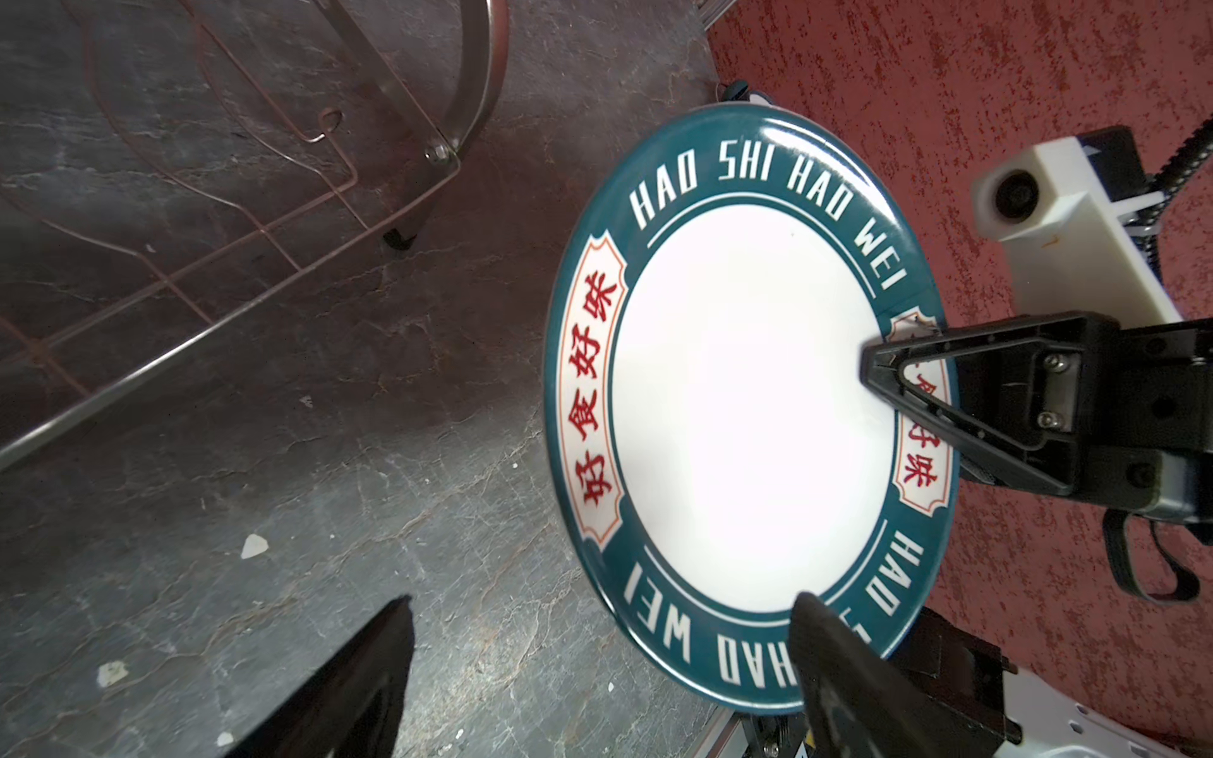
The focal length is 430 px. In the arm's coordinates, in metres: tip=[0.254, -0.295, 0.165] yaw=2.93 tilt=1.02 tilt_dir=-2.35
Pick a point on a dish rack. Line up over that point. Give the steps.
Dish rack: at (120, 285)
Where the gripper would land: (383, 578)
Offset right in the image ~ -0.113 m
Offset up in the image ~ 0.104 m
Image right, in the arm's axes = (cos(yaw), sin(yaw)) = (cos(2.93), sin(2.93)) = (-0.978, 0.210)
Image up, in the arm's axes = (-sin(yaw), cos(yaw)) = (-0.210, -0.978)
Move = offset right * image right + offset up * image up = -0.113 * (-0.978, 0.210) + 0.104 * (-0.210, -0.978) = (0.089, -0.125) m
Goal = tip + move = (0.254, -0.295) + (0.089, -0.125) = (0.343, -0.420) m
Length of the move = sqrt(0.089**2 + (-0.125)**2) = 0.153 m
Already lined up (within 0.02 m)? 0.153 >= 0.02, so no
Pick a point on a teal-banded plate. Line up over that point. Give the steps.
Teal-banded plate: at (747, 485)
Where the gripper would land: (383, 578)
Offset right in the image ~ 0.066 m
Offset up in the image ~ 0.033 m
Image right, in the arm's axes = (cos(yaw), sin(yaw)) = (cos(2.93), sin(2.93)) = (-0.978, 0.210)
Image up, in the arm's axes = (-sin(yaw), cos(yaw)) = (-0.210, -0.978)
Move = offset right * image right + offset up * image up = 0.066 * (-0.978, 0.210) + 0.033 * (-0.210, -0.978) = (-0.071, -0.018) m
Goal = tip + move = (0.254, -0.295) + (-0.071, -0.018) = (0.183, -0.313) m
Length of the move = sqrt((-0.071)**2 + (-0.018)**2) = 0.073 m
Already lined up (within 0.02 m)? 0.073 >= 0.02, so no
